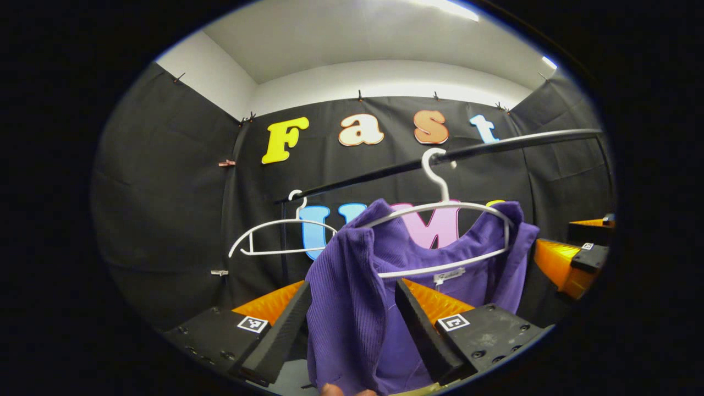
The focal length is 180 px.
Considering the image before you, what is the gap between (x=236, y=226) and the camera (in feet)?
2.792

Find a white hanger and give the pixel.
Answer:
(444, 192)

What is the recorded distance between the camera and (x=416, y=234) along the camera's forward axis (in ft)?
2.435

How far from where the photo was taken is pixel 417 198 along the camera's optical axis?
778 mm

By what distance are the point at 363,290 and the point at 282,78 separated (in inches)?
96.70

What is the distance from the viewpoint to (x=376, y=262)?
219mm

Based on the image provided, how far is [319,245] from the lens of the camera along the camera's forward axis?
31.03 inches

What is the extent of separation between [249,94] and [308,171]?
1773mm

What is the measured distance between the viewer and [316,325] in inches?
6.78

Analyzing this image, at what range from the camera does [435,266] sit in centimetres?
23.7

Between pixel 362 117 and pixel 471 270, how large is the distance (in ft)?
3.199

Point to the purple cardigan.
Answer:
(357,297)

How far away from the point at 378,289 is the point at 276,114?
127.6 centimetres

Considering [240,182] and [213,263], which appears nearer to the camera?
[213,263]

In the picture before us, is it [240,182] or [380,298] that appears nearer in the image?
[380,298]

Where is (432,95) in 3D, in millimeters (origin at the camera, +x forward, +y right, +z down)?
(981, 594, -880)

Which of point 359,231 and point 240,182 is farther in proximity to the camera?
point 240,182

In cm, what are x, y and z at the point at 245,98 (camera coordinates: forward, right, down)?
(144.5, -125.6, -136.2)

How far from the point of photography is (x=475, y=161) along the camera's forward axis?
2.518 ft
